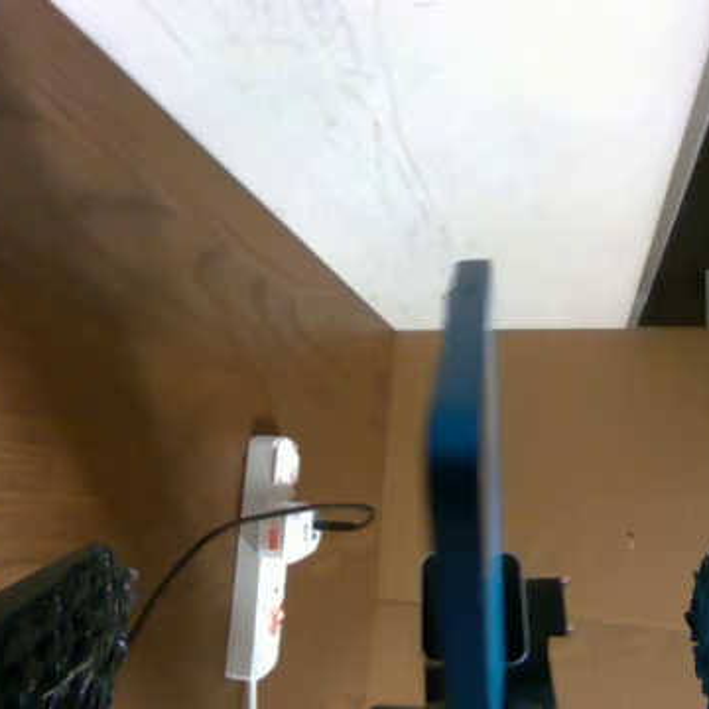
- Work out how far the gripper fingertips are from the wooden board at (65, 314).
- 34.4 cm.
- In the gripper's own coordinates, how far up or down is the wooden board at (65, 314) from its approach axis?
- 6.8 cm down.
